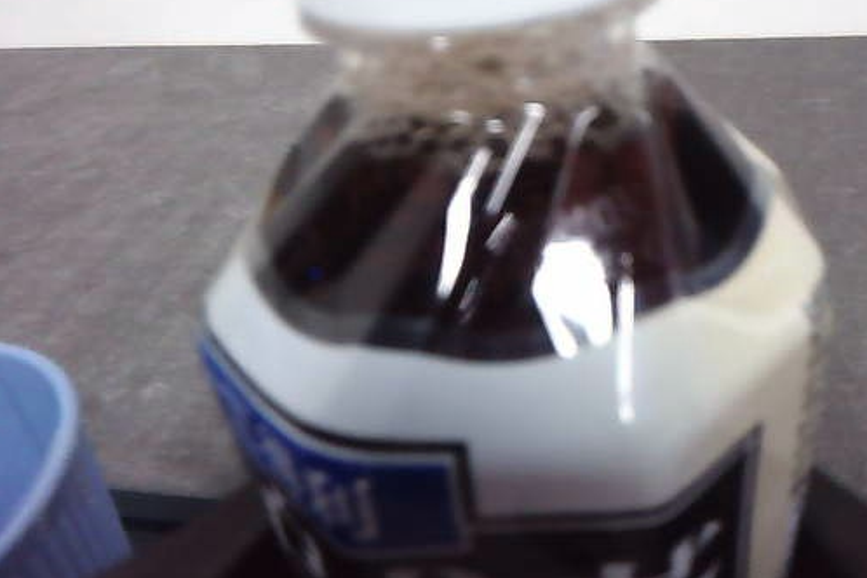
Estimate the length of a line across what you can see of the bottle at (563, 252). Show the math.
Real size ≈ 5.1 cm
Endpoints: (234, 252), (819, 252)
Apparent size = 819 - 234 = 585 px
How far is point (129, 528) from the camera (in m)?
0.25
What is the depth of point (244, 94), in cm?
53.8
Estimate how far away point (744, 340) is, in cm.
5.9
